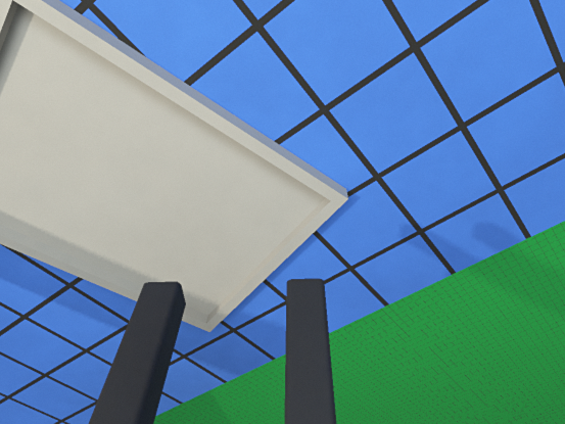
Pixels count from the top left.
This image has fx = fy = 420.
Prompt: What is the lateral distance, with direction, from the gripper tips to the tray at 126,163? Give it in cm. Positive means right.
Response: -8

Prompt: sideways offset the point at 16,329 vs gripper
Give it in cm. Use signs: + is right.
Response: -20

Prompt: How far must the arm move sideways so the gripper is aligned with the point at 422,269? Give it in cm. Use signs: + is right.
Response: +11

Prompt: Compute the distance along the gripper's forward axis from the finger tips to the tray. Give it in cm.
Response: 12

